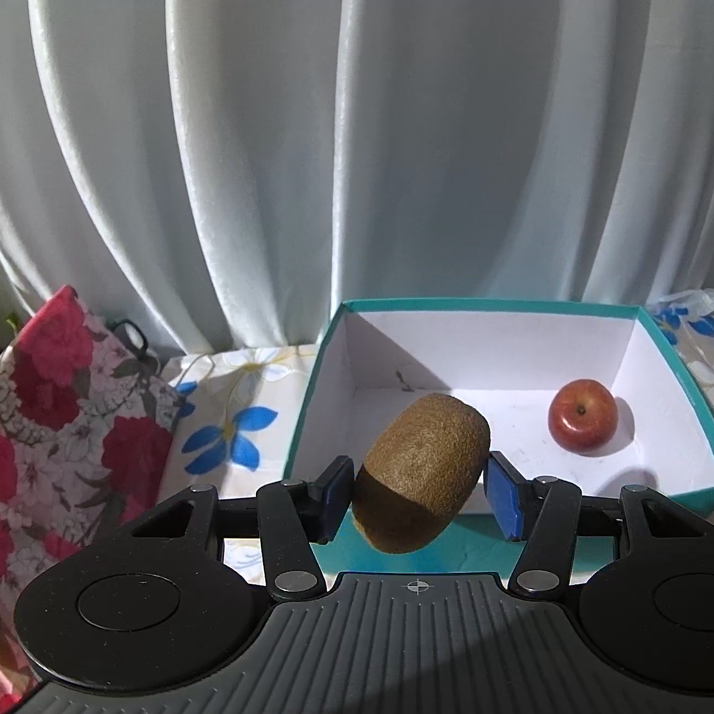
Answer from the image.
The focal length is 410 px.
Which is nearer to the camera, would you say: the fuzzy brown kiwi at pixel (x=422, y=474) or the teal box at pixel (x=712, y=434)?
The fuzzy brown kiwi, I think.
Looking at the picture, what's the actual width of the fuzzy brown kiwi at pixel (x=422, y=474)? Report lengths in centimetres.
I'd put it at 3.8 centimetres.
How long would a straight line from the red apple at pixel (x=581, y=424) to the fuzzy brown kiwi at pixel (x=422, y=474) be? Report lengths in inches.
I'd say 9.6 inches.
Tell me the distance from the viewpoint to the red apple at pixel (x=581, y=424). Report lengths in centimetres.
About 32.7 centimetres from the camera.
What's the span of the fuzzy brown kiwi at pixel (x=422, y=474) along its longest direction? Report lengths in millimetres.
It measures roughly 60 millimetres.
